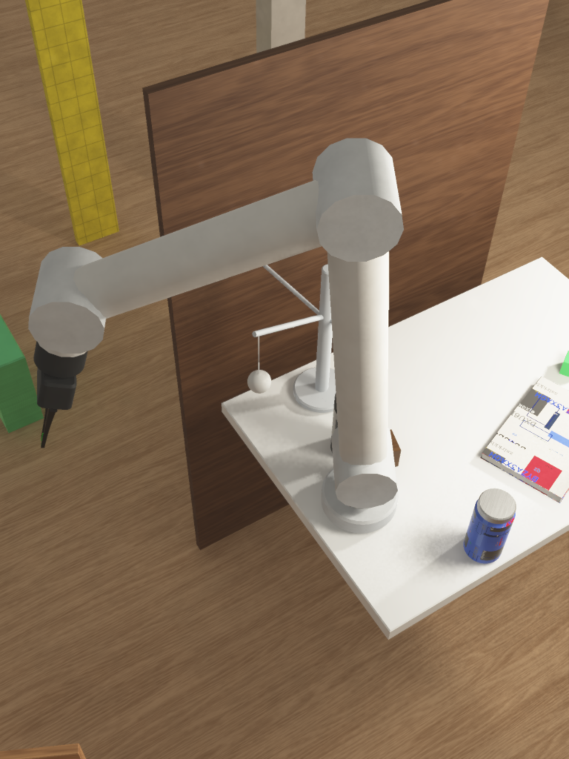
The book @ (536, 441) — depth, in metres? -> 1.62 metres
What's nearer the camera in this picture, the ball @ (259, 381) or pixel (547, 73)? -> the ball @ (259, 381)
What's the range from the camera to the jar @ (490, 525), in metres? -> 1.38 metres
Tell me how far into the scene pixel (564, 360) sits, measured from the camera. Answer in metres. -> 1.72 metres
